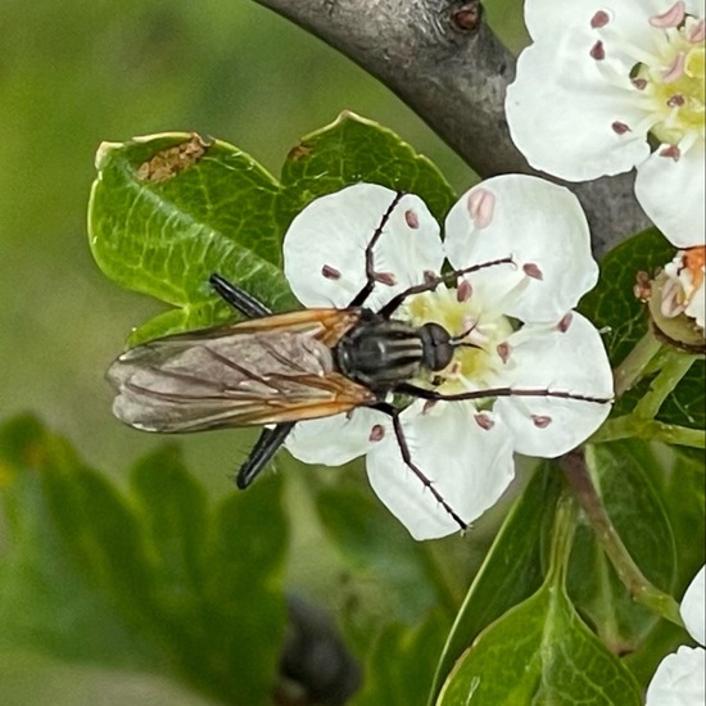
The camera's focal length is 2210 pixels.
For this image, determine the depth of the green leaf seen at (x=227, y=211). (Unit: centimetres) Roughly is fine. Maybe 8 centimetres.
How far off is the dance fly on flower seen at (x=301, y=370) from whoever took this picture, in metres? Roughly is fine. 0.09 metres or so.
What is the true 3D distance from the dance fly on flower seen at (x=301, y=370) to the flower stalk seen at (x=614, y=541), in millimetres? ~14 millimetres
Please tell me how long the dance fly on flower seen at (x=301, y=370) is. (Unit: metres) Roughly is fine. It measures roughly 0.02 metres.
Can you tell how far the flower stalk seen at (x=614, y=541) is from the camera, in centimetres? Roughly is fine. I'd say 8 centimetres.
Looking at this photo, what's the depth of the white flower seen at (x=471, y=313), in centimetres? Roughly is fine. That's 9 centimetres.
